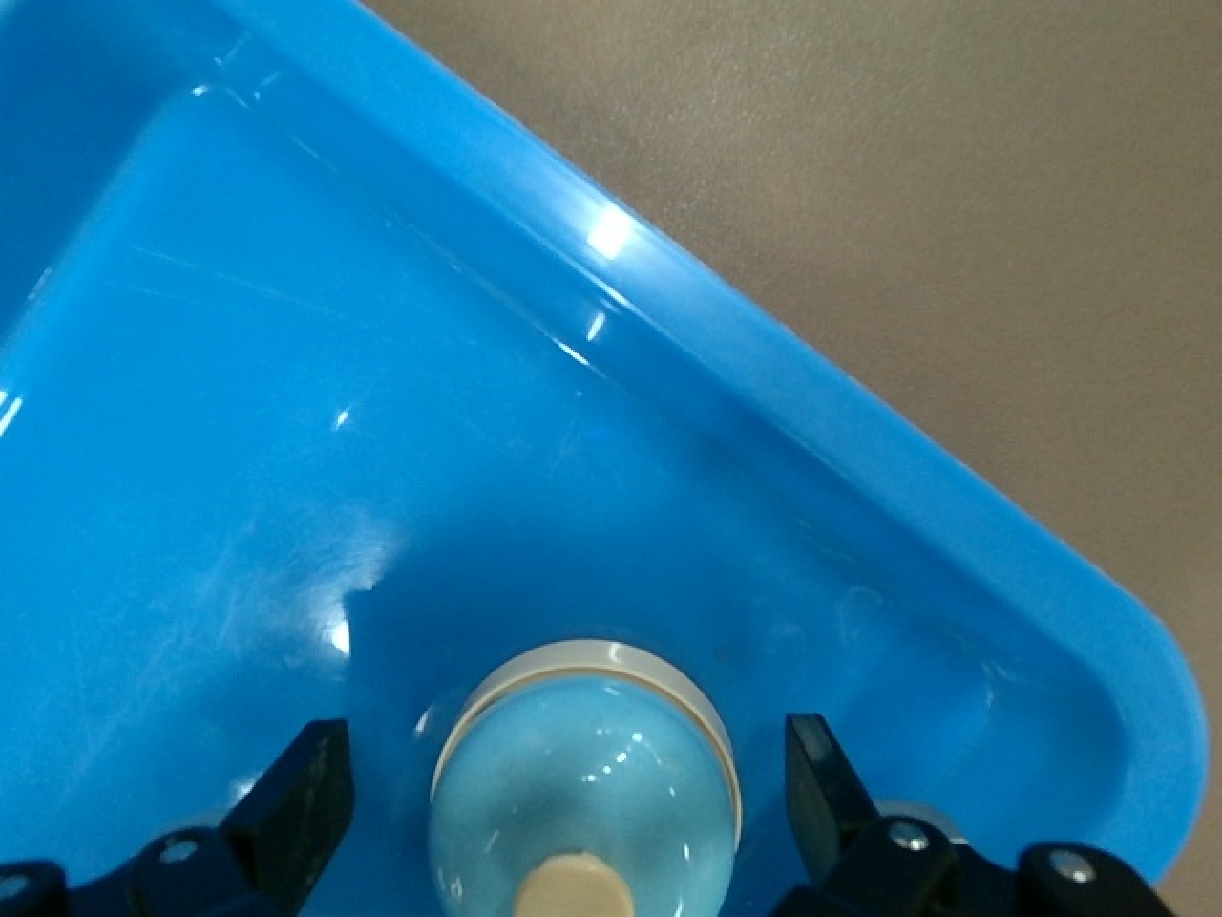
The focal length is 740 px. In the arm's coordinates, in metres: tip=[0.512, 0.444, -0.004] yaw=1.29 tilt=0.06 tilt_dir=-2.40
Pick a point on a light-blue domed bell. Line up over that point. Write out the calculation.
Light-blue domed bell: pixel (581, 788)
Spot straight below the gripper: (566, 730)
Gap right in the picture ≈ 0.006 m
Gap up in the picture ≈ 0.005 m, after correcting for the viewing angle (in raw pixels, the point is below the landing spot)
Picture right, in the arm's axes = (cos(yaw), sin(yaw)) = (cos(1.29), sin(1.29)) = (0.277, 0.961)
Picture up, in the arm's axes = (-sin(yaw), cos(yaw)) = (-0.961, 0.277)
Move = gap right × picture right + gap up × picture up = 0.006 × (0.277, 0.961) + 0.005 × (-0.961, 0.277) = (-0.003, 0.007) m
Goal = tip + move = (0.512, 0.444) + (-0.003, 0.007) = (0.509, 0.451) m
Length of the move = √((-0.003)² + 0.007²) = 0.008 m
Lined up already (within 0.02 m)? 0.008 < 0.02, so yes
